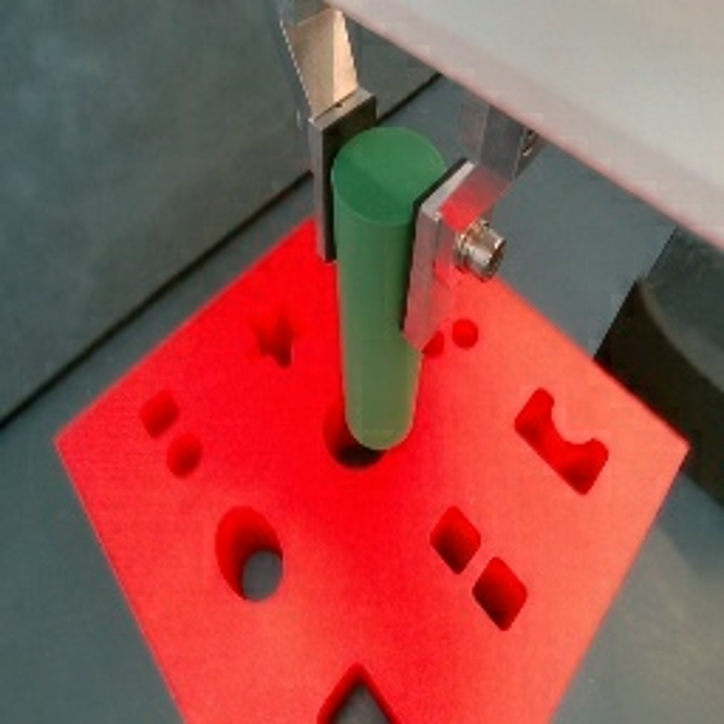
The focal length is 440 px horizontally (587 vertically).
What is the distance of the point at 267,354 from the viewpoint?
0.272 meters

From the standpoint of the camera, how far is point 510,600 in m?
0.200

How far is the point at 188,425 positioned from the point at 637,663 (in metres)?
0.246

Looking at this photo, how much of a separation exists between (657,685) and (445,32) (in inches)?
9.95

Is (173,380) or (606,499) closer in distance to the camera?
(606,499)

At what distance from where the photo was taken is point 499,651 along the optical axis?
18.0 cm

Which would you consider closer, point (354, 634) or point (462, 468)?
point (354, 634)

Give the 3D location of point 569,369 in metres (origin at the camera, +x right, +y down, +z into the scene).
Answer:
(0.116, 0.002, 0.237)

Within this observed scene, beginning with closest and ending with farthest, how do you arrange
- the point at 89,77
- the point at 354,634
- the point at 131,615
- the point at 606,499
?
the point at 354,634, the point at 606,499, the point at 131,615, the point at 89,77

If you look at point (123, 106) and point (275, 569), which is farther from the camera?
point (123, 106)

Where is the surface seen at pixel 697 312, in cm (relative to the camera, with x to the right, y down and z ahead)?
(23.3, -2.7, 29.7)

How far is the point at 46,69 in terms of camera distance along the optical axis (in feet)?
0.945

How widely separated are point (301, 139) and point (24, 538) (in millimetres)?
295

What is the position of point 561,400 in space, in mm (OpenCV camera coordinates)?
(108, 14, 229)

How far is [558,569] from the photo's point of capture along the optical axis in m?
0.193

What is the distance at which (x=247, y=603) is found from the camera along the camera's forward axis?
191mm

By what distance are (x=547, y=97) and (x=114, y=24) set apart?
341 mm

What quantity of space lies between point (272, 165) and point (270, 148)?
0.41 inches

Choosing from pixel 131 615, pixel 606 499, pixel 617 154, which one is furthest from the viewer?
pixel 131 615

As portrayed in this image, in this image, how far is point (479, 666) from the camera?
0.178 m

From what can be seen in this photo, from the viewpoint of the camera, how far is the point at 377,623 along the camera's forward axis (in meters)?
0.186

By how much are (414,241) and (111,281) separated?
271 mm

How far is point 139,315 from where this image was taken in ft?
1.080
